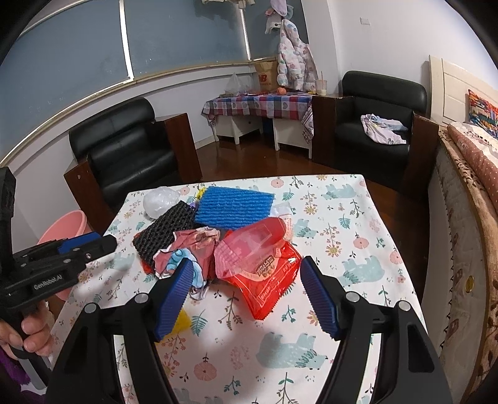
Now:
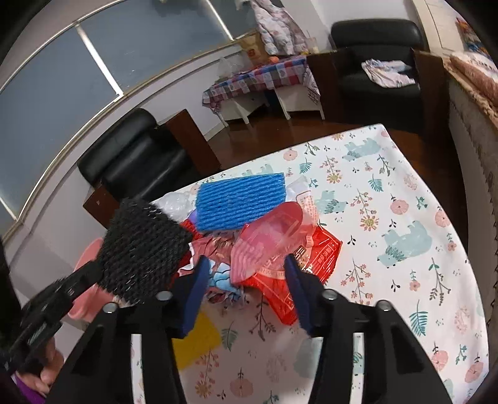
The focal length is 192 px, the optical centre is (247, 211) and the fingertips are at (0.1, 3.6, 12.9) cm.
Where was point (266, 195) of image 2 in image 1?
[255, 208]
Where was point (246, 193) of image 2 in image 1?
[239, 203]
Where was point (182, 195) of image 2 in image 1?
[174, 192]
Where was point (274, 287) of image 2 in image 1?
[248, 286]
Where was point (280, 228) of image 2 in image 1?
[258, 239]
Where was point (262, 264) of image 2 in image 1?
[239, 266]
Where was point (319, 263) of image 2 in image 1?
[283, 272]
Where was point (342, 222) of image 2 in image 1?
[310, 245]
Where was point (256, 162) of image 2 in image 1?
[246, 181]
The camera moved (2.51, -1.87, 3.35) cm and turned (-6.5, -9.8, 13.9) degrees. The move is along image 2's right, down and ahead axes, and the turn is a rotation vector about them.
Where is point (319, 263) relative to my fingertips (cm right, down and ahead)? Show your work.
Match in image 1: (283, 272)
Lens distortion: small
Corrected for the turn = (283, 272) rotated by (6.5, 9.8, -13.9) degrees = (328, 237)
Shift in y = 237 - 263 = -26 px
Pixels from centre = 237 - 211 = 26 px
Depth = (focal length · move down - pixels from centre · move ahead) / shift = (192 · (-1.87) - 26 · 3.35) / (-26) = (-359.04 - 87.1) / (-26) = -446.14 / (-26) = 17.2 cm
Right of the camera ≈ 6.9 cm
Down from the camera ≈ 5.1 cm
Offset = (right, down, depth) - fingertips = (6.9, 5.1, 17.2) - (0.1, 3.6, 12.9) = (6.8, 1.5, 4.3) cm
Between the fingers? no
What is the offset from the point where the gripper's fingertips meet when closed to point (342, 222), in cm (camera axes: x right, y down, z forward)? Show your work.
Match in image 1: (310, 245)
Lens distortion: small
Corrected for the turn = (310, 245) rotated by (6.5, 9.8, -13.9) degrees = (352, 204)
Shift in y = 204 - 222 = -18 px
Pixels from centre = 204 - 211 = -7 px
Depth = (focal length · move down - pixels from centre · move ahead) / shift = (192 · (-1.87) - (-7) · 3.35) / (-18) = (-359.04 - (-23.45)) / (-18) = -335.59 / (-18) = 18.6 cm
Right of the camera ≈ 10.0 cm
Down from the camera ≈ 1.2 cm
Offset = (right, down, depth) - fingertips = (10.0, 1.2, 18.6) - (0.1, 3.6, 12.9) = (9.9, -2.4, 5.7) cm
Between the fingers? no
